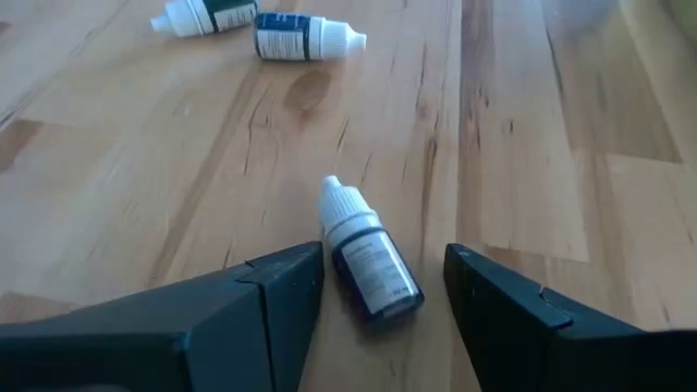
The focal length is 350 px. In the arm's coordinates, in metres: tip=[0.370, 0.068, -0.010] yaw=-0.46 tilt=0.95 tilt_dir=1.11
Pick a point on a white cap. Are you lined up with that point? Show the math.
White cap: pixel (346, 207)
Where the gripper would land if lowered straight down: (389, 256)
Offset right in the image ≈ -0.013 m
Offset up in the image ≈ 0.010 m
Image right, in the arm's axes = (cos(yaw), sin(yaw)) = (cos(-0.46), sin(-0.46)) = (0.896, -0.444)
Image up, in the arm's axes = (-sin(yaw), cos(yaw)) = (0.444, 0.896)
Move = offset right × image right + offset up × image up = -0.013 × (0.896, -0.444) + 0.010 × (0.444, 0.896) = (-0.007, 0.015) m
Goal = tip + move = (0.370, 0.068) + (-0.007, 0.015) = (0.363, 0.083) m
Distance to move = √((-0.007)² + 0.015²) = 0.017 m
Lined up (within 0.02 m)? 0.017 < 0.02, so yes
